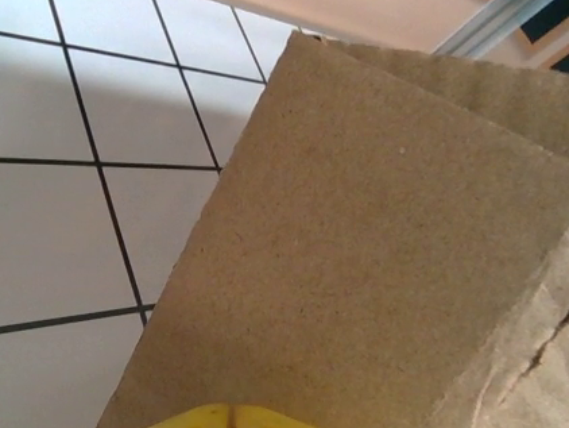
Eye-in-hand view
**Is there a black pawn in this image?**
no

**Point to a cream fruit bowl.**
I can't spot any cream fruit bowl.

